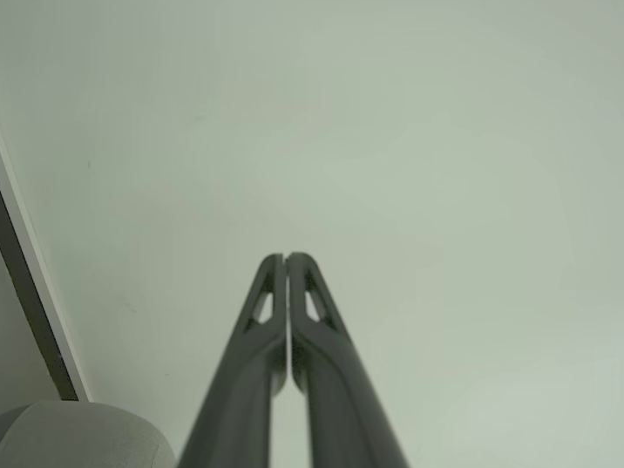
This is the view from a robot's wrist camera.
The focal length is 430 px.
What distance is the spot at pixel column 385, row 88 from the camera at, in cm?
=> 59.4 centimetres
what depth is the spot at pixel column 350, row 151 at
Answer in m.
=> 0.638 metres
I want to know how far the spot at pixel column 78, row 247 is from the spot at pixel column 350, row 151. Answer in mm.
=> 488 millimetres
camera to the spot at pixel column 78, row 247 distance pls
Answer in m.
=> 0.702 metres
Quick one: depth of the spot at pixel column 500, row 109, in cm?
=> 61.8 centimetres
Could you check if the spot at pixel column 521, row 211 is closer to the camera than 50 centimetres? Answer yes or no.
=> no
